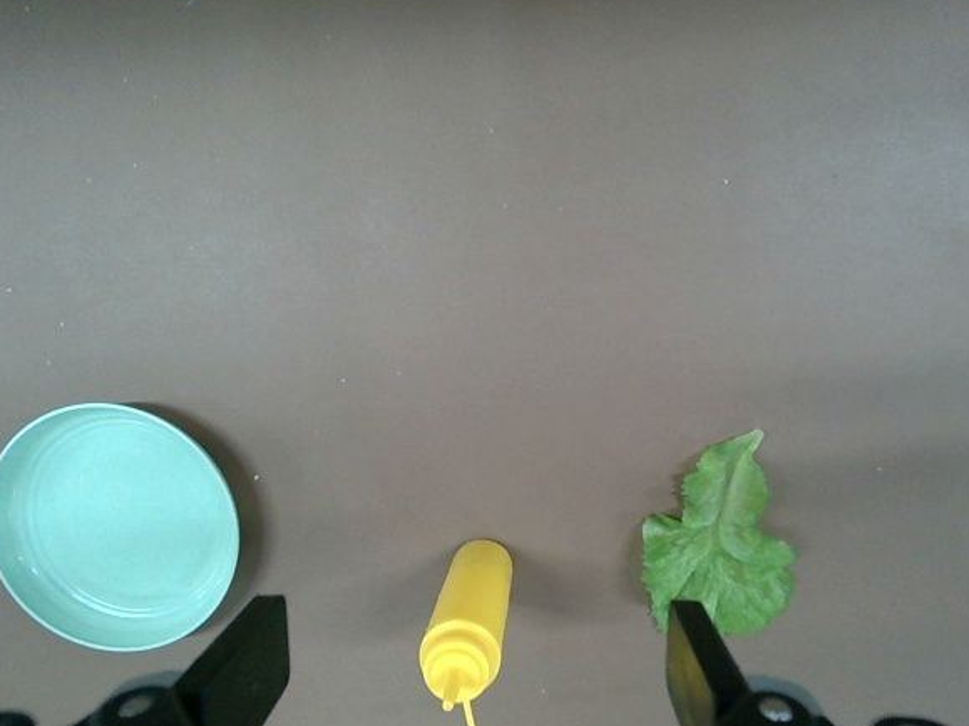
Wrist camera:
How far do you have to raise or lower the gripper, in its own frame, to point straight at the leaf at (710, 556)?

11.1 cm down.

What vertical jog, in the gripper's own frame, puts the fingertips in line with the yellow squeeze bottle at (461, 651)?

11.5 cm down.

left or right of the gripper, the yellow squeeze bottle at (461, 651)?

Left.

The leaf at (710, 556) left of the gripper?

No.

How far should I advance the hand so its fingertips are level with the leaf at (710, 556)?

Roughly 31.1 cm.

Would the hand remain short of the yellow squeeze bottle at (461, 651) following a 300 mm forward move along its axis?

No.

